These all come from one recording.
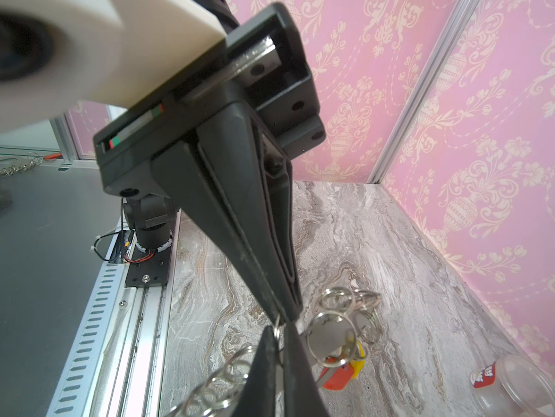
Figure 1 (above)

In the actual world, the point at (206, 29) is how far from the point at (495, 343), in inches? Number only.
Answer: 28.8
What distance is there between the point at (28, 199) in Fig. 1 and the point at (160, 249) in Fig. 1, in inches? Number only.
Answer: 13.0
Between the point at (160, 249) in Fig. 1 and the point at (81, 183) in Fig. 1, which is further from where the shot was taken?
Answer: point at (81, 183) in Fig. 1
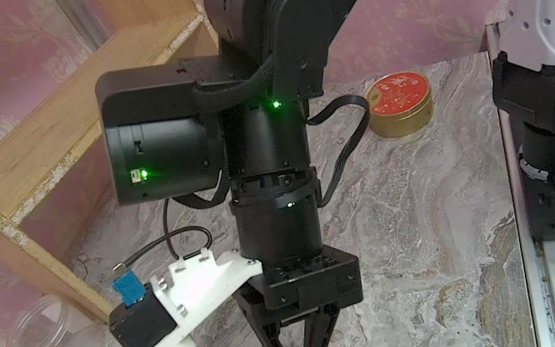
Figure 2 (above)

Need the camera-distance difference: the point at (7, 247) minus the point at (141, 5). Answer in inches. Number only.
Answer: -7.8
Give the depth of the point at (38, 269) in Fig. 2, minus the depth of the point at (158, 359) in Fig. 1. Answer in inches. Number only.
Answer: 5.1
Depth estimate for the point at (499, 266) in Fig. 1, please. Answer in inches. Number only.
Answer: 22.4
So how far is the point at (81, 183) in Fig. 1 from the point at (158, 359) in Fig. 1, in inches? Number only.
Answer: 18.4
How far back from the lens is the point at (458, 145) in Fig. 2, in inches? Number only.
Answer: 21.4
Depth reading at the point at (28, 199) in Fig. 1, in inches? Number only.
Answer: 20.5
